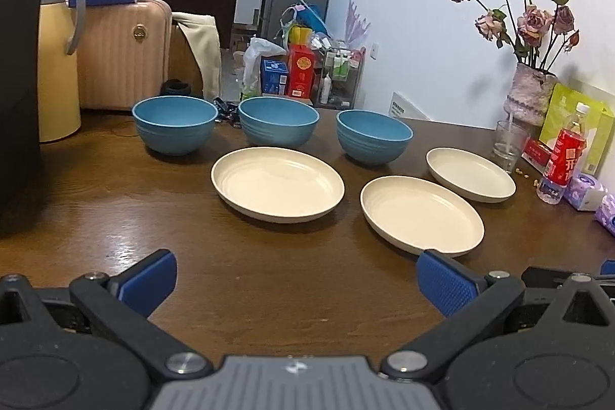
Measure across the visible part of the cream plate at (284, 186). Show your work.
True size ≈ 19.8 cm
Edge pixels: (211, 179), (343, 191)
Size in pixels = √((343 − 211)² + (191 − 179)²) = 133 px
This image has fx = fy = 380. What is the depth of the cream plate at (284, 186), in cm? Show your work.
Distance from the camera = focal length × true size / size in pixels = 380 × 19.8 / 133 = 56.6 cm
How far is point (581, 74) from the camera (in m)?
0.786
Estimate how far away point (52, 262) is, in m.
0.358
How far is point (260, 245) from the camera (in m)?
0.464
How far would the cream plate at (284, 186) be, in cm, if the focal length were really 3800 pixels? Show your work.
Distance from the camera = focal length × true size / size in pixels = 3800 × 19.8 / 133 = 565.7 cm
